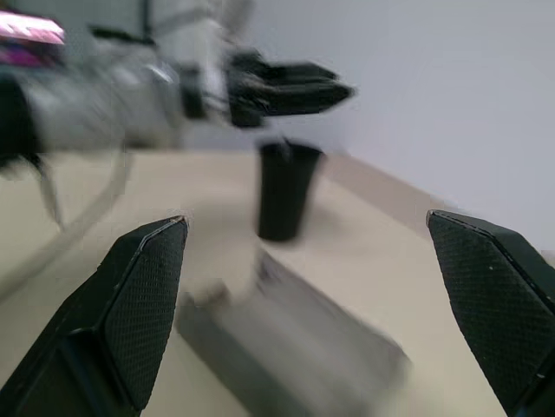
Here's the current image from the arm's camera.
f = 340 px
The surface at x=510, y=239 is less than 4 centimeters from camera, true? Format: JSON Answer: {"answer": false}
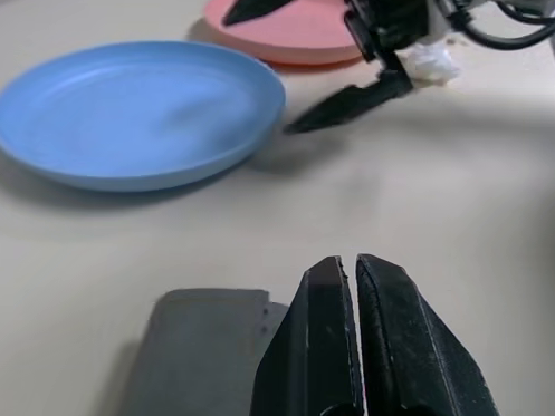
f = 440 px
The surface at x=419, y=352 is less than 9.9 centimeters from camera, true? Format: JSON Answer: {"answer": true}
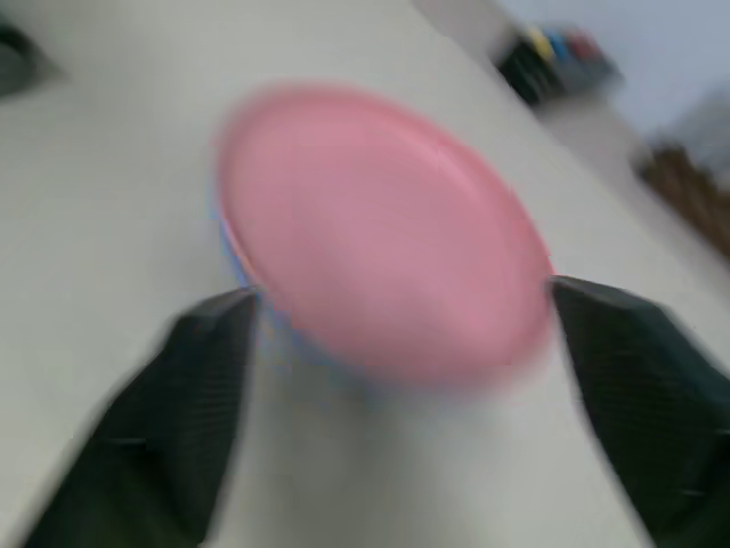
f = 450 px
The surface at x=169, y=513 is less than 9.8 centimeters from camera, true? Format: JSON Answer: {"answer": true}
